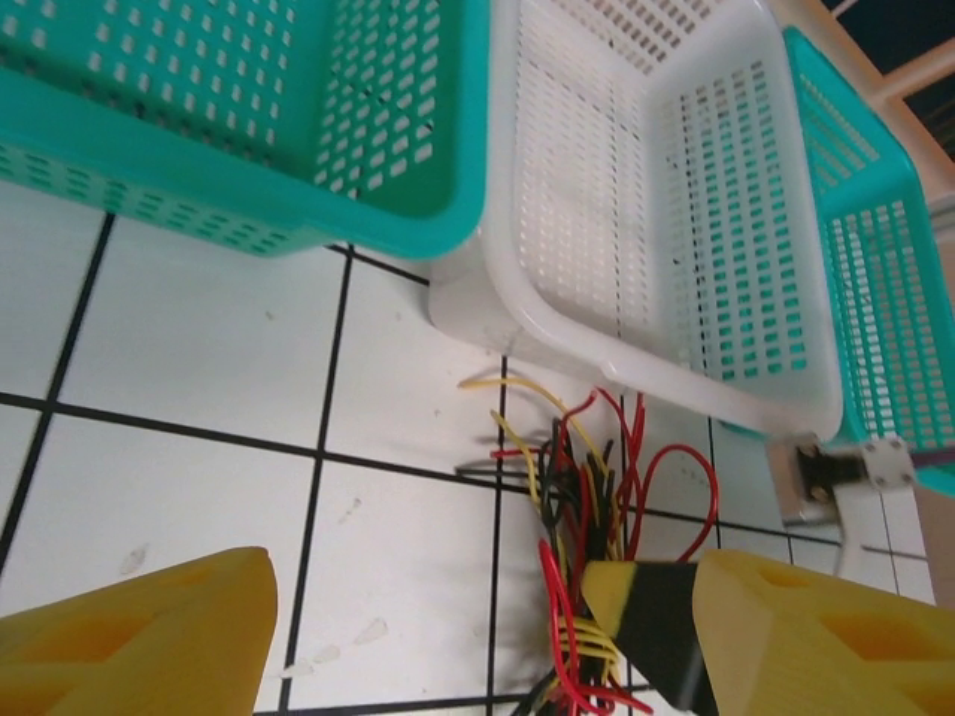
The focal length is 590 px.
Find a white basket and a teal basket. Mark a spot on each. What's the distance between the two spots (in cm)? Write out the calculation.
White basket: pixel (645, 252), depth: about 43.6 cm
Teal basket: pixel (887, 284), depth: about 57.2 cm
Offset in the image plane: about 27.7 cm
Depth offset = 57.2 - 43.6 = 13.6 cm
Total distance = sqrt(offset in the image plane^2 + depth offset^2) = sqrt(27.7^2 + 13.6^2) = 30.9 cm
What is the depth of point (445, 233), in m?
0.191
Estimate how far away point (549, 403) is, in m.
0.347
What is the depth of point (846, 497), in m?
0.247
